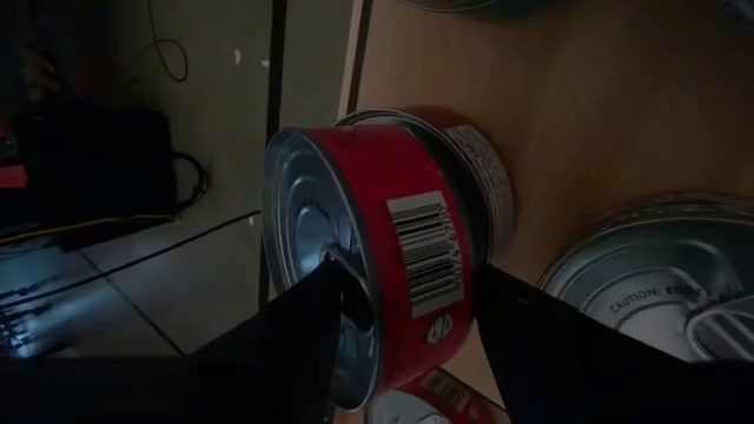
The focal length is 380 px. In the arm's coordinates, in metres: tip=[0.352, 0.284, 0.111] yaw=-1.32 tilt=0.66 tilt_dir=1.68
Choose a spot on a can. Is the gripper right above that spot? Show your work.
Can: pixel (359, 206)
Going straight down, the gripper lands at: (415, 281)
Offset right in the image ~ -0.003 m
Offset up in the image ~ 0.026 m
Image right, in the arm's axes = (cos(yaw), sin(yaw)) = (cos(-1.32), sin(-1.32)) = (0.248, -0.969)
Image up, in the arm's axes = (-sin(yaw), cos(yaw)) = (0.969, 0.248)
Move = offset right * image right + offset up * image up = -0.003 * (0.248, -0.969) + 0.026 * (0.969, 0.248) = (0.024, 0.009) m
New position = tip + move = (0.352, 0.284) + (0.024, 0.009) = (0.376, 0.293) m
Distance to move = sqrt(0.024**2 + 0.009**2) = 0.026 m
Lined up (within 0.02 m)? 0.026 >= 0.02, so no
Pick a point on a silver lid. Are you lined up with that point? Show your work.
Silver lid: pixel (312, 224)
Going straight down, the gripper lands at: (415, 281)
Offset right in the image ~ -0.030 m
Offset up in the image ~ 0.014 m
Image right, in the arm's axes = (cos(yaw), sin(yaw)) = (cos(-1.32), sin(-1.32)) = (0.248, -0.969)
Image up, in the arm's axes = (-sin(yaw), cos(yaw)) = (0.969, 0.248)
Move = offset right * image right + offset up * image up = -0.030 * (0.248, -0.969) + 0.014 * (0.969, 0.248) = (0.006, 0.033) m
New position = tip + move = (0.352, 0.284) + (0.006, 0.033) = (0.358, 0.317) m
Distance to move = sqrt(0.006**2 + 0.033**2) = 0.034 m
Lined up (within 0.02 m)? 0.034 >= 0.02, so no
